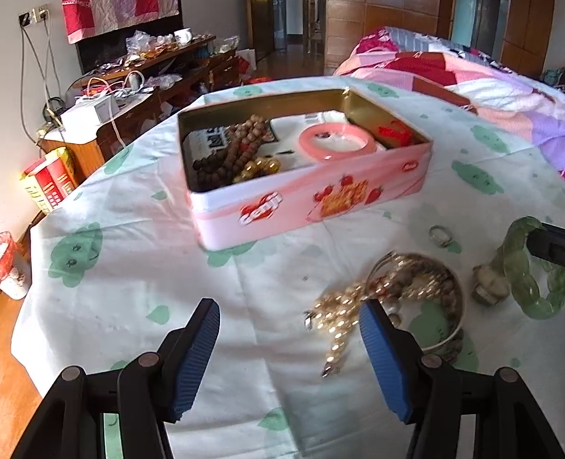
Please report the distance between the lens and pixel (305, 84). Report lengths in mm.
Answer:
404 mm
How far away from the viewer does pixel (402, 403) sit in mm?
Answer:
62 mm
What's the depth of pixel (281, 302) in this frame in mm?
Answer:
160 mm
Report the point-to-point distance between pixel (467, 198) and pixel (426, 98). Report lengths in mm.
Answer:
256 mm
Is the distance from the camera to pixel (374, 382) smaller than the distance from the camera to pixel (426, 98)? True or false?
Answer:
True
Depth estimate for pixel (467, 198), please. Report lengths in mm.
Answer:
221 mm
